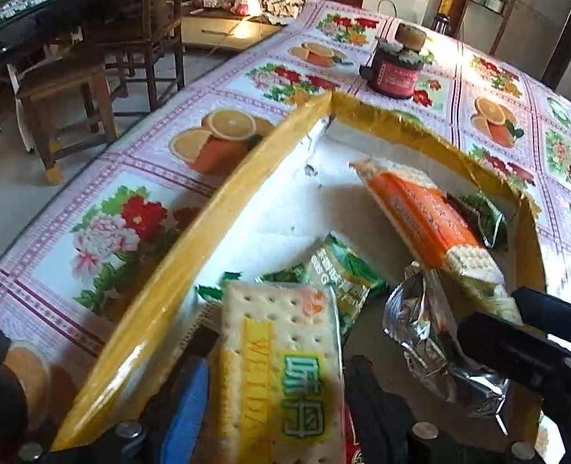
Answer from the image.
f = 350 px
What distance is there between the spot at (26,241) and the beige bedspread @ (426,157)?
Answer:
I can't see the beige bedspread here.
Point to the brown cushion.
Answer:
I don't see the brown cushion anywhere in the frame.
